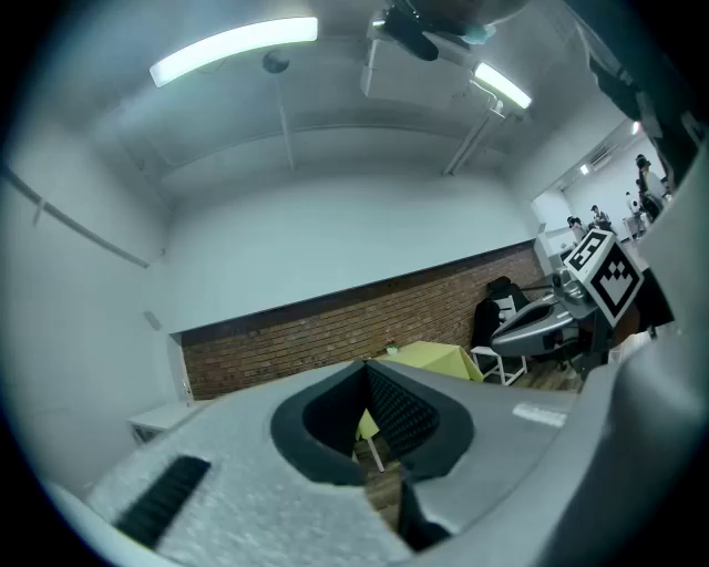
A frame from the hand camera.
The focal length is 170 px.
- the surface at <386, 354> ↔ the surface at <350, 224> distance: 1.30 m
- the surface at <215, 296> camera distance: 1.24 m
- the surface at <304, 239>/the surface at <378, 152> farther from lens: the surface at <378, 152>
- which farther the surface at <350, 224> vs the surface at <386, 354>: the surface at <350, 224>
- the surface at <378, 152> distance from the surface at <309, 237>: 1.55 m
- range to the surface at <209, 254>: 1.32 m
